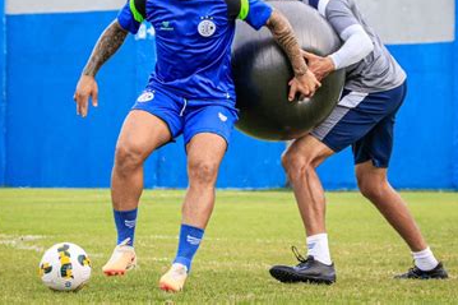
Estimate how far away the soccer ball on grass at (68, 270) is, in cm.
1208.6
